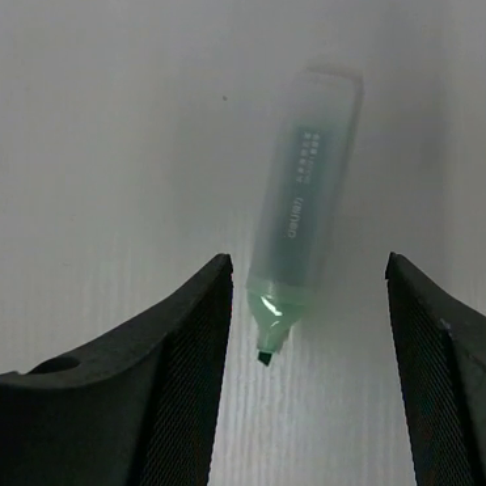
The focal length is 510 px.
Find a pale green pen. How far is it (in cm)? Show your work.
Location: (324, 96)
Edge pixels: (271, 356), (329, 67)
Size in the image = sqrt((329 - 271)**2 + (356 - 67)**2) = 295 px
Actual size ~ 10.9 cm
Distance = focal length * actual size / size in the image = 510 * 10.9 / 295 = 18.8 cm
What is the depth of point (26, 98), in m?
0.208
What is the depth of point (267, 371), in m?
0.190
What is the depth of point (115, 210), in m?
0.201
